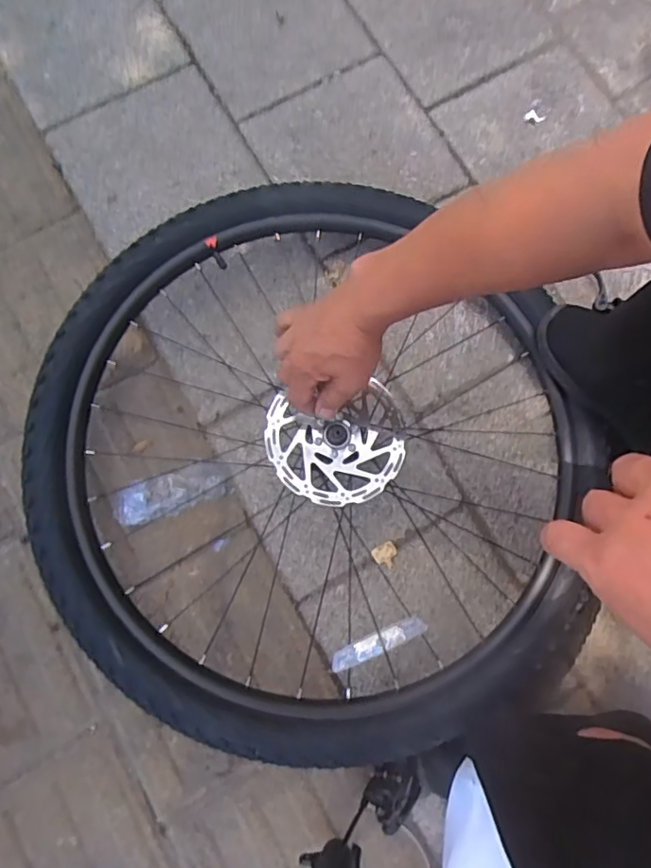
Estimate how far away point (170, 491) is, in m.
0.686
